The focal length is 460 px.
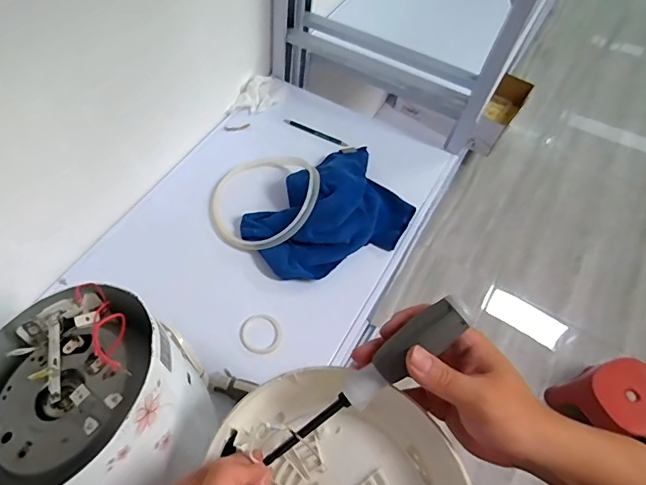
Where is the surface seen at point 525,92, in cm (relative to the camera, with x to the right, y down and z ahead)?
(90.2, -68.8, 214.2)

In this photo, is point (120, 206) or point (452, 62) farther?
point (452, 62)

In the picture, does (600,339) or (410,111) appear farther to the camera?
(600,339)

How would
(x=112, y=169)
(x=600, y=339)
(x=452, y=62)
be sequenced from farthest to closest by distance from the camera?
(x=600, y=339), (x=452, y=62), (x=112, y=169)

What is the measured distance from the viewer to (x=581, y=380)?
1.54 meters

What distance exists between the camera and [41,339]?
1.461 ft

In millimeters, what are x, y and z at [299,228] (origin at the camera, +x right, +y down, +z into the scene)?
(-39, -23, 699)

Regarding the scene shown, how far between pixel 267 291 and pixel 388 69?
0.47m

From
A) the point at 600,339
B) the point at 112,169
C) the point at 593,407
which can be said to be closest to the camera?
the point at 112,169

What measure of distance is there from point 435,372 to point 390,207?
17.89 inches

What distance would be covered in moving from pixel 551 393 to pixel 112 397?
150.9 centimetres

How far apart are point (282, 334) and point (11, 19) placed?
0.65 meters

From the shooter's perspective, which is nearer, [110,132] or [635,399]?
[110,132]

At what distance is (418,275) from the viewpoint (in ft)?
6.19

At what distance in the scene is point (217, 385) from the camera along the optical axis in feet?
1.93

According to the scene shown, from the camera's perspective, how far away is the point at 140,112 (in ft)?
2.53

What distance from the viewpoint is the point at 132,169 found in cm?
78.3

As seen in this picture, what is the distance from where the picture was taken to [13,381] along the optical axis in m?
0.43

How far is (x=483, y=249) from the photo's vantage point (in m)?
1.99

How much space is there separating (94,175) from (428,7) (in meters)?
0.67

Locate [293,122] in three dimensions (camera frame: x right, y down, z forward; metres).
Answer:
(-0.059, -0.235, 0.871)

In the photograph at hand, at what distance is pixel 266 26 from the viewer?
834 mm

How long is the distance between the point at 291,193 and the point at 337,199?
3.22 inches
